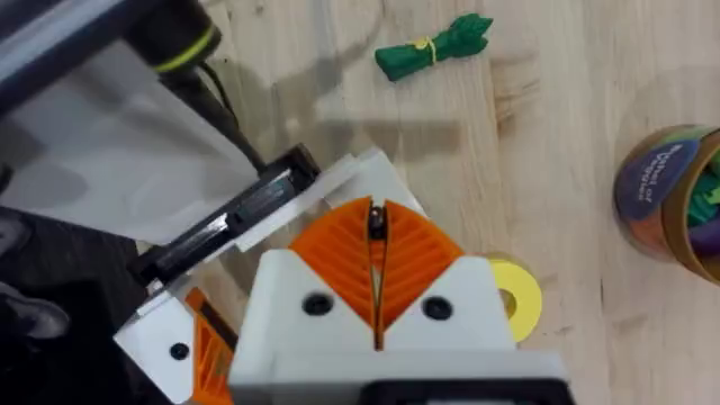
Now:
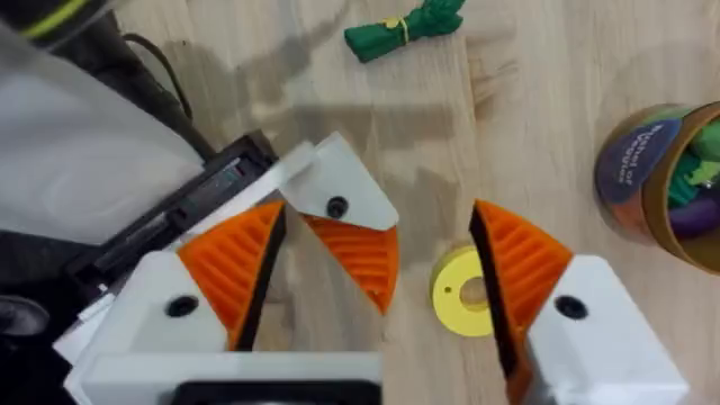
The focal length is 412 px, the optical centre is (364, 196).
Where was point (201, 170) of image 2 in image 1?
[257, 179]
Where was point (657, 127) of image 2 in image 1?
[676, 147]
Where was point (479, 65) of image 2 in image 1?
[502, 85]
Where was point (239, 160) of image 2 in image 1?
[289, 170]
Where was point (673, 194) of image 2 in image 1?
[692, 212]
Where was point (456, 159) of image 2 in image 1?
[478, 174]
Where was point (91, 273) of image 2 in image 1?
[153, 272]
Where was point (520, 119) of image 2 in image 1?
[541, 137]
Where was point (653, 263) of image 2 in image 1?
[672, 281]
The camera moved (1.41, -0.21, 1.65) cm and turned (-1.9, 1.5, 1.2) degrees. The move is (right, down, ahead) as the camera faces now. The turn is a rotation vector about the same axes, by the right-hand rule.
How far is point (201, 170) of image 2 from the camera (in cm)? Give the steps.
Match in image 1: (257, 179)
Lens distortion: small
With the camera's turn undone = (257, 179) rotated by (1.9, -1.5, -1.2) degrees = (245, 167)
Parallax in x = 245 - 201 = 44 px
Pixels from centre = 245 - 364 = -119 px
Depth = (focal length · move right - pixels from centre · move ahead) / parallax = (412 · 1.41 - (-119) · 1.65) / 44 = (580.92 - (-196.35)) / 44 = 777.27 / 44 = 17.7 cm
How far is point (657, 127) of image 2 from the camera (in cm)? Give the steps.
Match in image 1: (676, 147)
Lens distortion: small
With the camera's turn undone = (676, 147) rotated by (1.9, -1.5, -1.2) degrees = (660, 128)
Parallax in x = 660 - 657 = 3 px, too small to triangulate
Depth ≈ 33.2 cm
